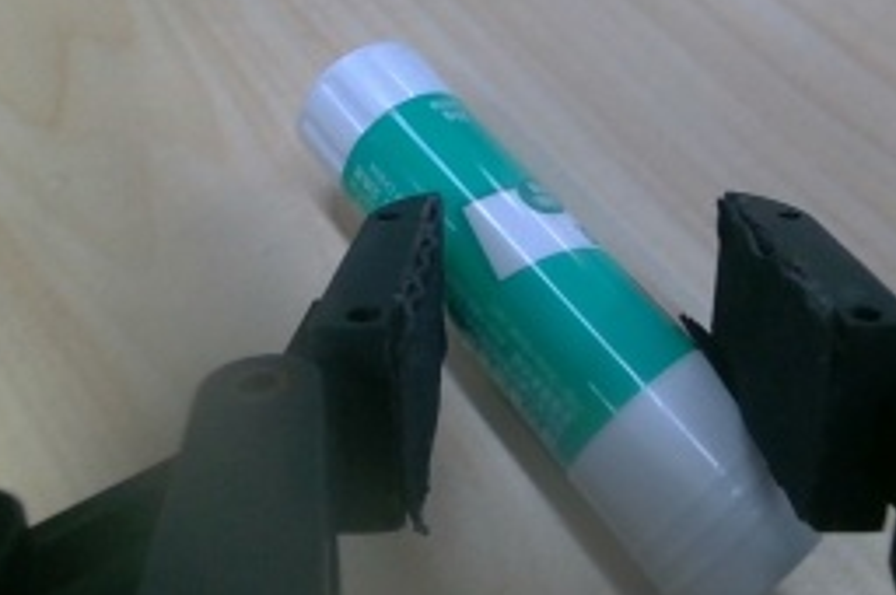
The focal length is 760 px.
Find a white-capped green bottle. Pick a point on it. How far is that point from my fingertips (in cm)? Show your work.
Where the fingertips would meet: at (576, 253), depth ~ 11.2 cm
White-capped green bottle: at (617, 393), depth ~ 10.0 cm
Ahead = object depth - fingertip depth = 10.0 - 11.2 = -1.2 cm
Right of the fingertips ~ 0.4 cm
Down from the fingertips ~ 1.8 cm
Distance = sqrt(ahead**2 + right**2 + down**2) = sqrt((-1.2)**2 + 0.4**2 + 1.8**2) = 2.2 cm
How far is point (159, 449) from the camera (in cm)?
11.9
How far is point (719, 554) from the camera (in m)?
0.084
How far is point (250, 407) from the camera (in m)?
0.063
